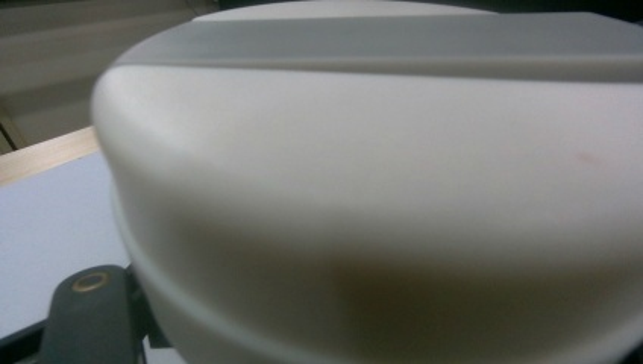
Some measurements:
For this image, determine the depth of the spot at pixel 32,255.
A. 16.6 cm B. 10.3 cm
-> A
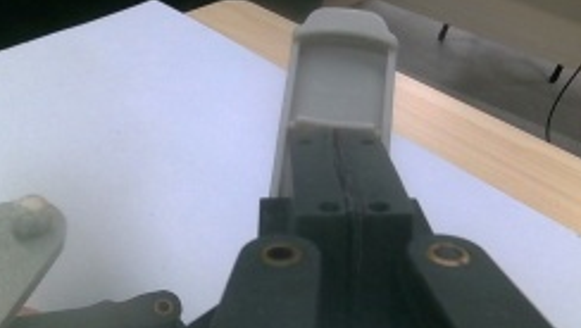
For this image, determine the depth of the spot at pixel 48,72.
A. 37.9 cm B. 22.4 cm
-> A
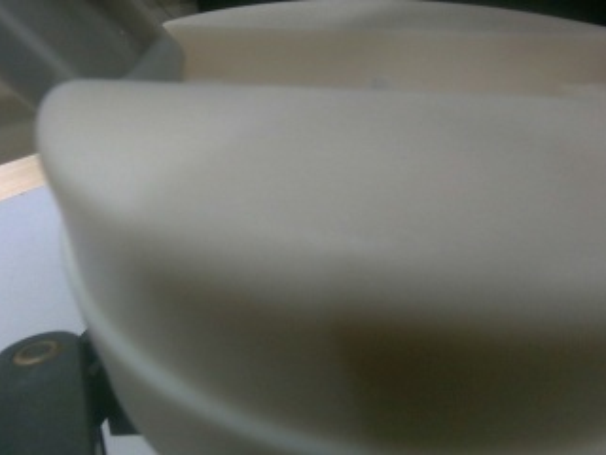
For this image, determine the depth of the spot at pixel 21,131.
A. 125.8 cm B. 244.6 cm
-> A
